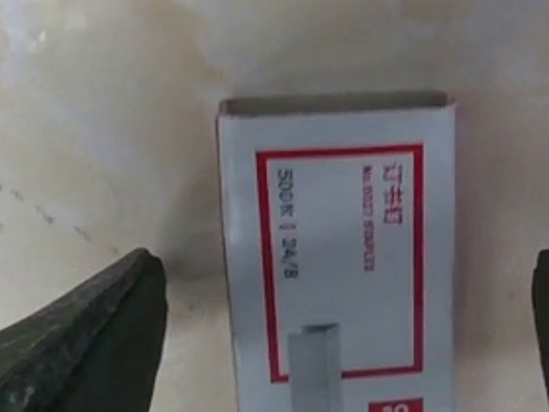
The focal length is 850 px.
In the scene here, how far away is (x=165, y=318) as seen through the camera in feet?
0.50

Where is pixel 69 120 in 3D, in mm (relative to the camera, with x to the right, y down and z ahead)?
(-34, -15, 149)

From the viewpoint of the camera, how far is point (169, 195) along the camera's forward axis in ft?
0.50

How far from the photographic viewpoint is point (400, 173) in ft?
0.45

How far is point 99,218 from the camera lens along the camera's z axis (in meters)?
0.15

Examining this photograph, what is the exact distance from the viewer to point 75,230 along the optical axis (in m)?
0.16

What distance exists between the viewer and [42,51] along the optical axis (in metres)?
0.14

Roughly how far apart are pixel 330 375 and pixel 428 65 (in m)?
0.06

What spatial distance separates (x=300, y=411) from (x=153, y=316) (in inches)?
1.28

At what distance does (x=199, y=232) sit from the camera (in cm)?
15.5

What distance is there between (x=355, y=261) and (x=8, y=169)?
0.06 m

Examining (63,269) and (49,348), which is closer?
(49,348)

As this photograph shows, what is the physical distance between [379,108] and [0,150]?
0.215 ft

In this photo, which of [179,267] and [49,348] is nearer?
[49,348]

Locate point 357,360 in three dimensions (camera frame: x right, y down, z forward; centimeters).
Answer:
(1.5, 2.7, 15.0)

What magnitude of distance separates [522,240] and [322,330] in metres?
0.04

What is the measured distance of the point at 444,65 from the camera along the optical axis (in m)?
0.14

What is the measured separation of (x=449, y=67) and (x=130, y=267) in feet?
0.20

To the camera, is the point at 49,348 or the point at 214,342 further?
the point at 214,342

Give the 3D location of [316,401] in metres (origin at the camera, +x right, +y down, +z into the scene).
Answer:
(0.008, 0.034, 0.153)

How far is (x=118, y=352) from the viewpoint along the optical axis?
122 mm
